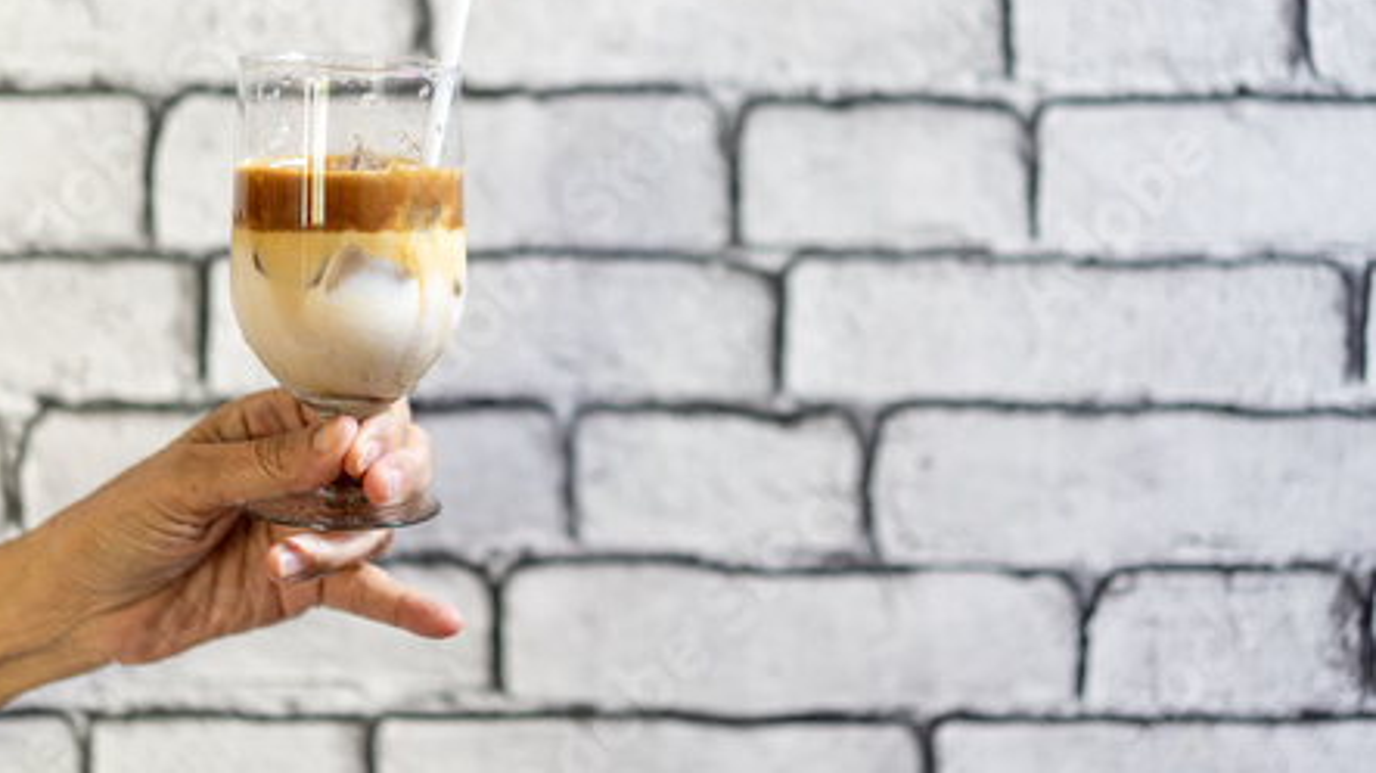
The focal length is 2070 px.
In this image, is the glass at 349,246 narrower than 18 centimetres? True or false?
true
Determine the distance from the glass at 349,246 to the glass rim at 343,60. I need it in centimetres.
Somewhere around 6.4 centimetres.
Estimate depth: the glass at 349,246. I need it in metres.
Its depth is about 0.698 metres.
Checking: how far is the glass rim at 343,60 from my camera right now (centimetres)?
Roughly 70.6 centimetres.
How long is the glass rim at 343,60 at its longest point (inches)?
2.9 inches.
